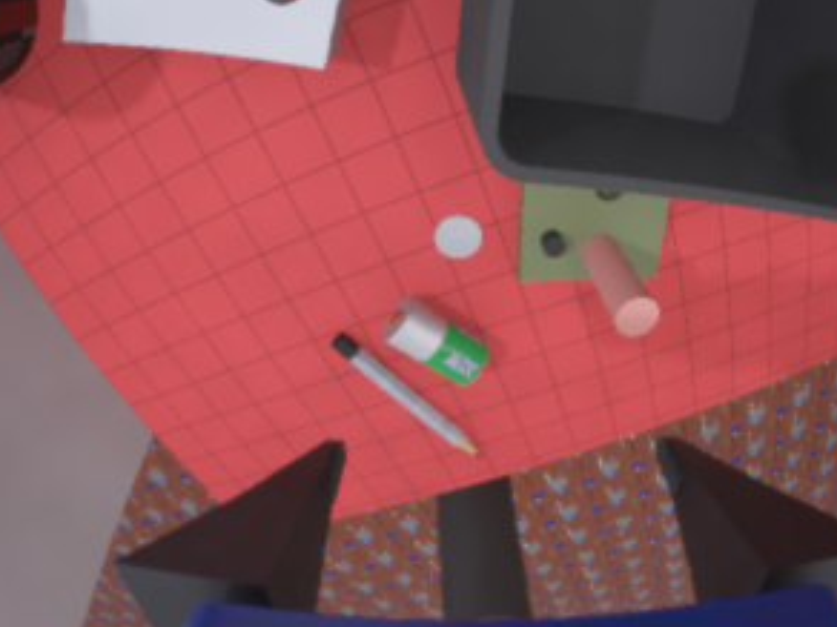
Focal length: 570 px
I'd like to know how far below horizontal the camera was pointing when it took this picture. roughly 56 degrees
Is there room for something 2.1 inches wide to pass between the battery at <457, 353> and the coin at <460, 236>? no
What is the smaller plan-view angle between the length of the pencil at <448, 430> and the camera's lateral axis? roughly 49 degrees
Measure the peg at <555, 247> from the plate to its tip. roughly 0.3 inches
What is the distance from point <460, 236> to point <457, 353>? roughly 2.3 inches
